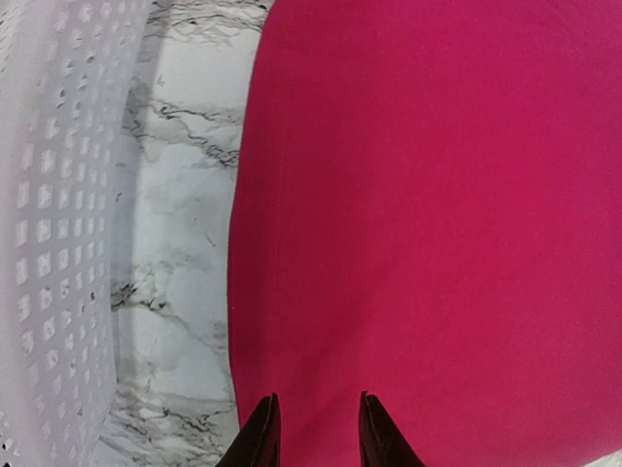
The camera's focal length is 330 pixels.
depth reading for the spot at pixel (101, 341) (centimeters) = 12.8
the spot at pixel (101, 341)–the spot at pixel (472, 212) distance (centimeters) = 19.6
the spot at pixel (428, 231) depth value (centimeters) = 15.6
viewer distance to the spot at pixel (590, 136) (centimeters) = 16.1
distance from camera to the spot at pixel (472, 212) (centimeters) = 15.7
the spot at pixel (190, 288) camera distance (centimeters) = 15.7
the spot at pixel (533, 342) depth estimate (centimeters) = 16.2
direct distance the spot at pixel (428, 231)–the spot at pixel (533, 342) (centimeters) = 10.1
